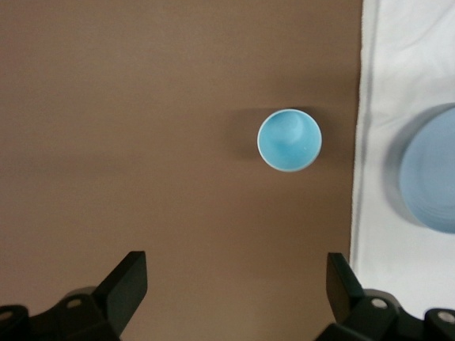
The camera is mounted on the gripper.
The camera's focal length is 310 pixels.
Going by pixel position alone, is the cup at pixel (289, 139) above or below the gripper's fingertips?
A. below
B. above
B.
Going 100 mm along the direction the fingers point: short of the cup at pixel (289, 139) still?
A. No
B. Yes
B.
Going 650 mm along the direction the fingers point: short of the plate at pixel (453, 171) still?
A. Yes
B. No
B.
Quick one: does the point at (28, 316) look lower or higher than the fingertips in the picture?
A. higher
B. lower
B.
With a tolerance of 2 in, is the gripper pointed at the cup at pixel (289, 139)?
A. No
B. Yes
A.
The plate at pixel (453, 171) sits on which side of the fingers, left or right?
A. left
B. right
B.
